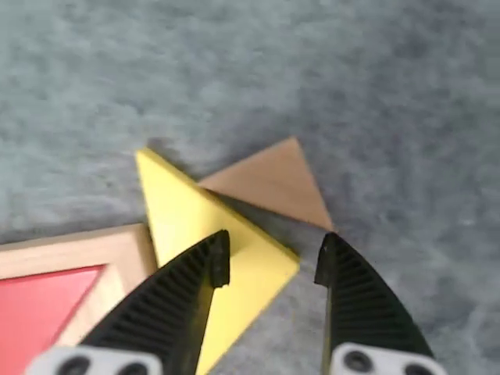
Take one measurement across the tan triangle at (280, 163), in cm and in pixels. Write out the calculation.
Physical size ≈ 2.6 cm
Endpoints: (265, 209), (290, 136)
Apparent size = √((290 - 265)² + (209 - 136)²) = 77 px
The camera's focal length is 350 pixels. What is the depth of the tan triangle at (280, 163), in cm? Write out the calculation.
Depth = focal length × physical size / apparent size = 350 × 2.6 / 77 = 11.8 cm
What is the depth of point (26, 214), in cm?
12.8
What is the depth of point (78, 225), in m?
0.128
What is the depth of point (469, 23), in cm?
10.9
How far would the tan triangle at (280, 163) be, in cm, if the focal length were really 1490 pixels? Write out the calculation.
Depth = focal length × physical size / apparent size = 1490 × 2.6 / 77 = 50.3 cm
